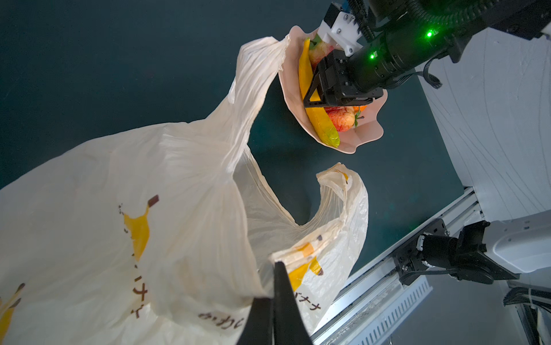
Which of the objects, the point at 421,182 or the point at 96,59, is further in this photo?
the point at 421,182

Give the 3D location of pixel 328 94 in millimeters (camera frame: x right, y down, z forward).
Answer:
(81, -103, 286)

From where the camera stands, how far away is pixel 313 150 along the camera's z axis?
38.9 centimetres

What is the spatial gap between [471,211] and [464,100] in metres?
0.307

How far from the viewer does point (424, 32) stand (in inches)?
7.39

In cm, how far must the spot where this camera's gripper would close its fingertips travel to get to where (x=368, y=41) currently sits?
27.2

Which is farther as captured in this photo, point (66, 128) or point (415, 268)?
point (415, 268)

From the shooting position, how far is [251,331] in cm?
6.0

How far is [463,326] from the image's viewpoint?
0.468 meters

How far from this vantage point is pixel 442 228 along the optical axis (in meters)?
0.492

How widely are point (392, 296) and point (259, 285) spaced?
0.451 metres

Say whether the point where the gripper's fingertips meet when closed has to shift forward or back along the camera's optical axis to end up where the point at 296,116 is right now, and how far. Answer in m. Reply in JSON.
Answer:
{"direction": "forward", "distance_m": 0.229}

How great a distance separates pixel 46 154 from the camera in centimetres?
23.5

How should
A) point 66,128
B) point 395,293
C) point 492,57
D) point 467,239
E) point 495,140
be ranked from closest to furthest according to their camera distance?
point 66,128 → point 467,239 → point 395,293 → point 492,57 → point 495,140

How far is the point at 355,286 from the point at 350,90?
33.4 cm

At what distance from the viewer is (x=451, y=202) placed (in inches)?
21.52

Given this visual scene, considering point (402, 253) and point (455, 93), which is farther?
point (455, 93)

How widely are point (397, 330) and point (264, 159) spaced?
1.381ft

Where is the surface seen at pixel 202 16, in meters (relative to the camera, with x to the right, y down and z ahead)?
(-0.128, -0.256, 0.347)

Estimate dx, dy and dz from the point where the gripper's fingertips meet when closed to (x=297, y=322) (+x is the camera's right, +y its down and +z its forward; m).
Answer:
(0.008, -0.004, -0.033)

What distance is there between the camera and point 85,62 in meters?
0.267

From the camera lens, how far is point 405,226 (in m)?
0.453

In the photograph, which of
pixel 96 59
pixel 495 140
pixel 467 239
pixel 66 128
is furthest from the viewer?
pixel 495 140

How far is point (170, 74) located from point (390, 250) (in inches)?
21.12

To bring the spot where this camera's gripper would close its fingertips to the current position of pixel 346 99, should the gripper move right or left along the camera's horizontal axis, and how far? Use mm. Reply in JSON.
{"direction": "right", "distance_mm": 104}

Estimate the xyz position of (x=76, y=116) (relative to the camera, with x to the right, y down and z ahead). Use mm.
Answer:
(-260, -64, 253)

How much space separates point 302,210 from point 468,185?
2.024 ft
